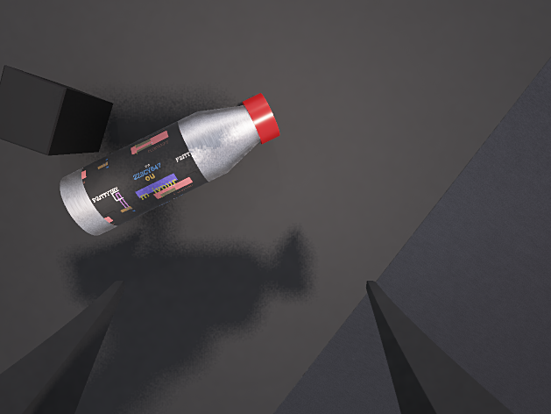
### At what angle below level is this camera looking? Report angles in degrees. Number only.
78

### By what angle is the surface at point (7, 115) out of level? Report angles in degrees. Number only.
0

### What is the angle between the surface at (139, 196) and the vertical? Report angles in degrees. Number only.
62

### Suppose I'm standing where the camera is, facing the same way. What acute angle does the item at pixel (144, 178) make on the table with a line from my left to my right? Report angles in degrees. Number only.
25

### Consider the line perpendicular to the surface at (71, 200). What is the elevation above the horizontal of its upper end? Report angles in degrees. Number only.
75

